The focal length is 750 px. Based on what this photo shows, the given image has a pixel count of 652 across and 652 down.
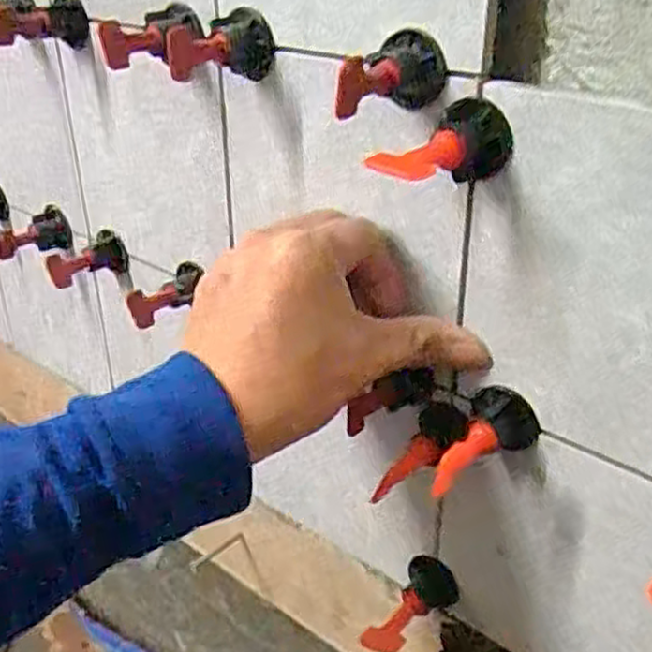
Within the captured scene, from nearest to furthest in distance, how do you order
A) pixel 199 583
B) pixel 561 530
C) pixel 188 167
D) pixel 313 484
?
pixel 561 530
pixel 188 167
pixel 313 484
pixel 199 583

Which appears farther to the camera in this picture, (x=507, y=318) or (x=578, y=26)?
(x=507, y=318)

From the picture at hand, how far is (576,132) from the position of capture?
0.902 ft

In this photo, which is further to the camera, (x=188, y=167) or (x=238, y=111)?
(x=188, y=167)

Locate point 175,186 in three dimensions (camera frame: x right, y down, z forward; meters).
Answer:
(-0.091, -0.085, 0.453)

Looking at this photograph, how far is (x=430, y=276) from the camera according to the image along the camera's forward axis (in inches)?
13.69

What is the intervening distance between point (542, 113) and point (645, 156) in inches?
1.66

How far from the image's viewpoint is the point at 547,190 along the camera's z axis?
29.1cm

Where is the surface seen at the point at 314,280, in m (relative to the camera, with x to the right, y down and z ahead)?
(-0.005, -0.019, 0.303)

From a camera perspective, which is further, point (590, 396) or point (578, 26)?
point (590, 396)

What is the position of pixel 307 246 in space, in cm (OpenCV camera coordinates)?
(-0.8, -3.3, 30.7)

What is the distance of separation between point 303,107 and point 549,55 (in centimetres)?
12.1

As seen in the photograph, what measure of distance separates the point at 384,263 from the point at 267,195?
8.9 cm

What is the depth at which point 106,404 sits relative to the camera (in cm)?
29.6

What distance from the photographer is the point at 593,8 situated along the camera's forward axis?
27.3 cm

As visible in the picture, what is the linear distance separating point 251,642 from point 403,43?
53.9 centimetres

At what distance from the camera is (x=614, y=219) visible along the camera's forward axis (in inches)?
10.88

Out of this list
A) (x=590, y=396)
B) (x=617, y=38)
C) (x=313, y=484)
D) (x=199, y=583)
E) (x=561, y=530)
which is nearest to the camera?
(x=617, y=38)

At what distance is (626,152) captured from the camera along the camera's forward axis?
265mm

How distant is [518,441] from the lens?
13.73 inches

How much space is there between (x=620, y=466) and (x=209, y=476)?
0.17 metres

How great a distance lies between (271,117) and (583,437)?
21.4 cm

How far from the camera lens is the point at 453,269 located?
33.9 centimetres
